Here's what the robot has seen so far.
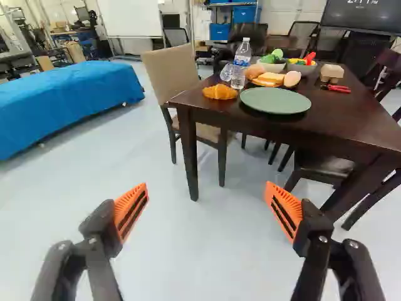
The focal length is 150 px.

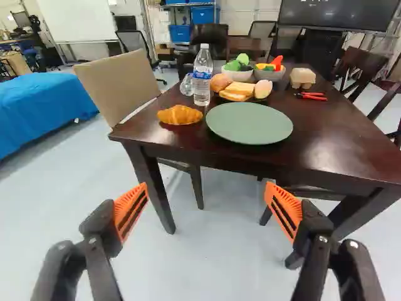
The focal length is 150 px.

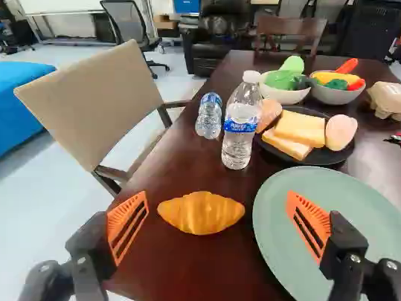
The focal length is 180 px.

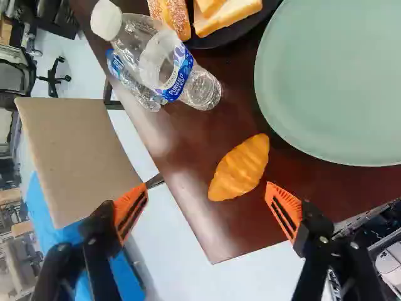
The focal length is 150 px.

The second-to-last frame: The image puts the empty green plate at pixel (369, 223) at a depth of 258 mm.
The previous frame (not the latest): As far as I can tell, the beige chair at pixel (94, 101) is 566 mm from the camera.
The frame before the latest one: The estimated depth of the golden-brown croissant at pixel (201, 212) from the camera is 265 mm.
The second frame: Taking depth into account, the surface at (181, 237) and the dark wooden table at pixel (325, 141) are 842 mm apart.
